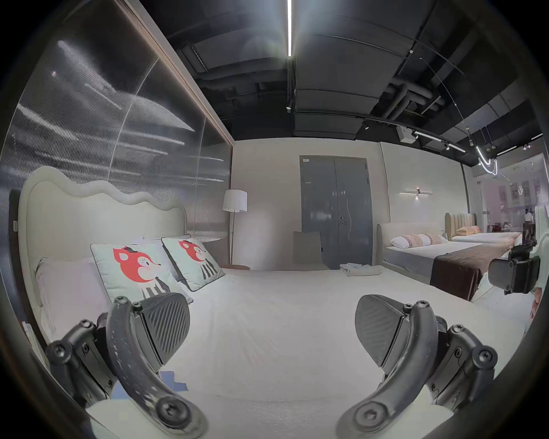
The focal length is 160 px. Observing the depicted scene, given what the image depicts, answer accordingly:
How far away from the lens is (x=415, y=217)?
2.74 metres

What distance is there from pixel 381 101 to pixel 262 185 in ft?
11.07

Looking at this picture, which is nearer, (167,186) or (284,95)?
(167,186)

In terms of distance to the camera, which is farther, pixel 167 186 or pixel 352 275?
pixel 167 186

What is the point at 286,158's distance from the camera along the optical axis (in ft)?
10.10

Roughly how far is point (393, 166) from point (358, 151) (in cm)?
90.1

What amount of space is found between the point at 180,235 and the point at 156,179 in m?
0.58

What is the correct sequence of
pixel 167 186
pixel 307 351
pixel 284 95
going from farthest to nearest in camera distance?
pixel 284 95
pixel 167 186
pixel 307 351

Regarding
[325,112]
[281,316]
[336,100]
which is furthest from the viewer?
[325,112]

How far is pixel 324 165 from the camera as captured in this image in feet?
9.88

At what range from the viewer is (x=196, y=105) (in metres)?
1.68

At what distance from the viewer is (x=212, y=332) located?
473mm

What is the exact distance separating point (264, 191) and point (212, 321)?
2.69 meters

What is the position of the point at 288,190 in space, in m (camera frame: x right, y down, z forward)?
(0.249, -0.544, 3.033)

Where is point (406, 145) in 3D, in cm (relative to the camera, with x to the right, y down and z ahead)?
(325.8, -181.9, 288.6)

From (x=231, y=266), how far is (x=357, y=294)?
1.63m

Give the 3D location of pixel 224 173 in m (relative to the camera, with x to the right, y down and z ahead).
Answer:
(-0.933, -0.843, 2.838)

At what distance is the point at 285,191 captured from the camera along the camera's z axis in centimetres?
303.6

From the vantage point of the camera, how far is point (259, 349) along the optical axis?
401 millimetres

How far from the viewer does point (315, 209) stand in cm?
298.1

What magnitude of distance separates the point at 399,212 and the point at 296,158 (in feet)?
8.14

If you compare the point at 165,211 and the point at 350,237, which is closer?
the point at 165,211

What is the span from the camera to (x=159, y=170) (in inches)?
46.82
